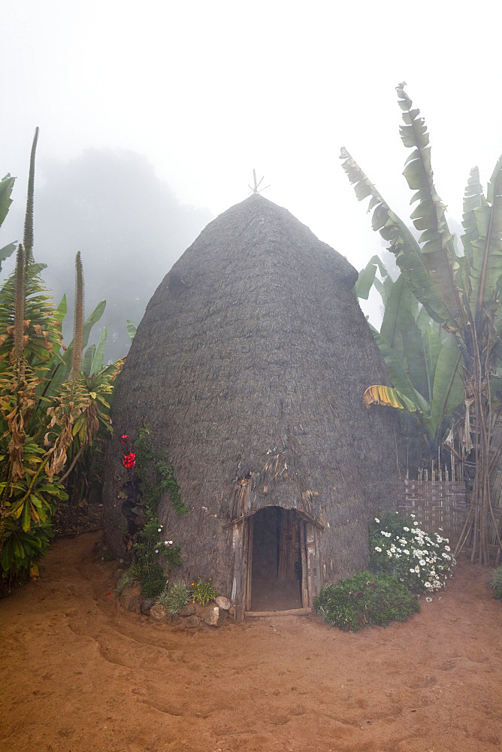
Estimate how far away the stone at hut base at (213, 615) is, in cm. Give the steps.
Edge pixels: (202, 615), (225, 615)
Actual size ≈ 29.8 cm
Apparent size = 225 − 202 = 23 px
Focal length ≈ 430 px
Depth = focal length × actual size ÷ apparent size = 430 × 29.8 ÷ 23 = 557.1 cm
